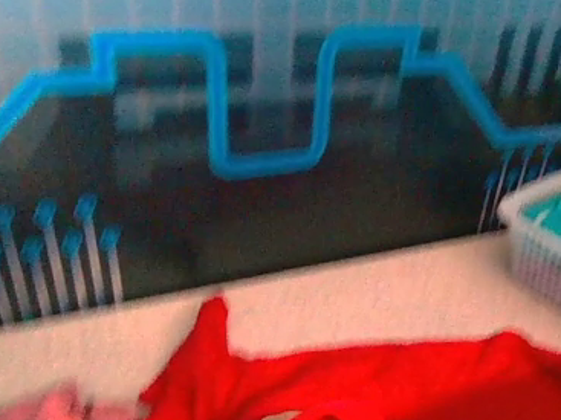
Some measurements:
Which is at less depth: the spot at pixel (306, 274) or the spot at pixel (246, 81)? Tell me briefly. The spot at pixel (246, 81), by the look of it.
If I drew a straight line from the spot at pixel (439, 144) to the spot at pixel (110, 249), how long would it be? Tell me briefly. Roughly 40.8 cm in a straight line.
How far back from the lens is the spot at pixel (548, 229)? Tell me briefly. Roughly 70.5 cm.
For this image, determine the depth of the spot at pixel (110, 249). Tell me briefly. About 65.6 cm.
